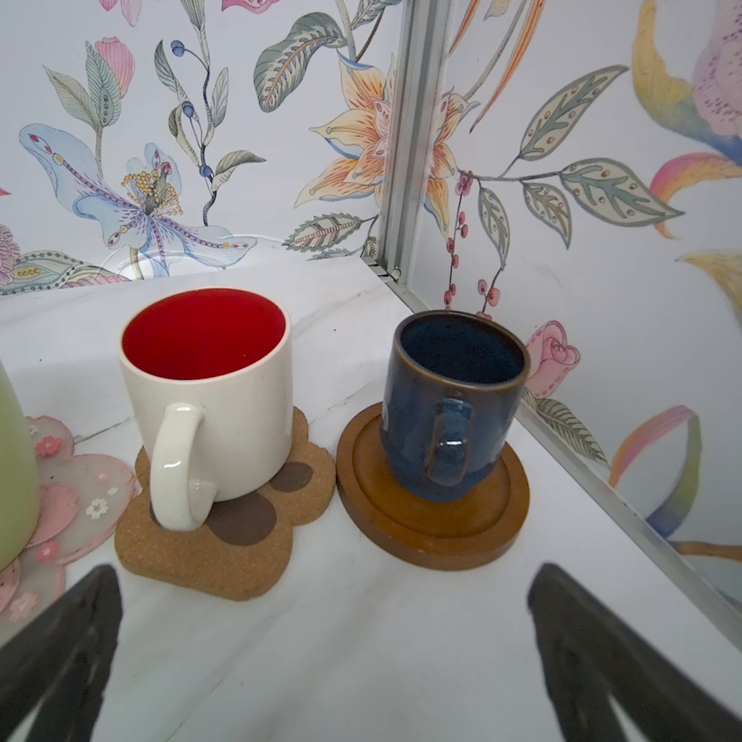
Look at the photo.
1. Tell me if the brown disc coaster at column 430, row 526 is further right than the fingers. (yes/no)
yes
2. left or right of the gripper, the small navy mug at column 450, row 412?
From what I can see, right.
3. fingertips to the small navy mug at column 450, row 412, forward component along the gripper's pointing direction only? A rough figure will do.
About 8 centimetres.
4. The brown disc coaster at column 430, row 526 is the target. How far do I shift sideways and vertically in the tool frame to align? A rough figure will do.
Move the gripper 6 centimetres to the right and 8 centimetres down.
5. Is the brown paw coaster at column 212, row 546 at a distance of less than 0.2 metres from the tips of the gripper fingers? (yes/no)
yes
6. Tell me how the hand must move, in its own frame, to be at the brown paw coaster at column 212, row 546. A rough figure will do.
The TCP reaches the brown paw coaster at column 212, row 546 after a tool-frame translation of 5 centimetres to the left, 9 centimetres down and 8 centimetres forward.
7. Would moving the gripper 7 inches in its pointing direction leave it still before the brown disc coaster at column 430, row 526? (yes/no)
no
